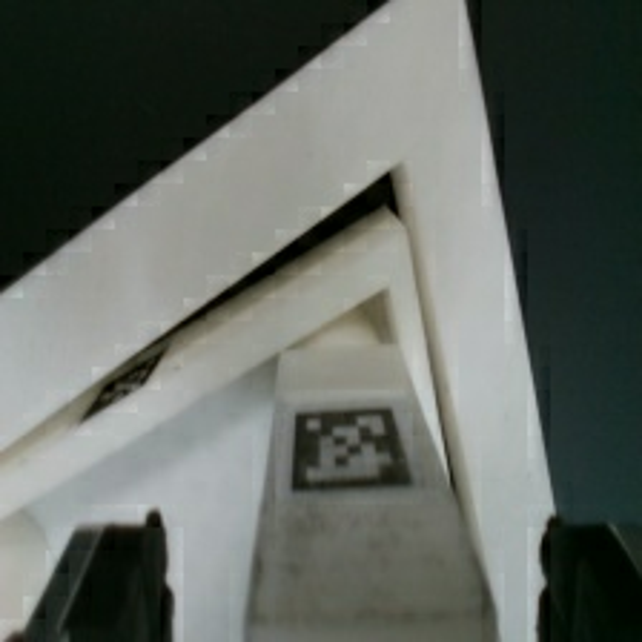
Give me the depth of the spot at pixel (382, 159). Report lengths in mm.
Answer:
Around 106 mm.
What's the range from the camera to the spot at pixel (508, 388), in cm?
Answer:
Looks like 11.5 cm.
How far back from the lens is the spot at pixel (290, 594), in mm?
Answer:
The depth is 64 mm.
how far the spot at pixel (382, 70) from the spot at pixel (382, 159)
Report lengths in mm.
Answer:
~11 mm
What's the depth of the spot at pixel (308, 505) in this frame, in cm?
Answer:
Around 7.7 cm.
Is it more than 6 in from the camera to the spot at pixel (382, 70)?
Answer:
Nope.
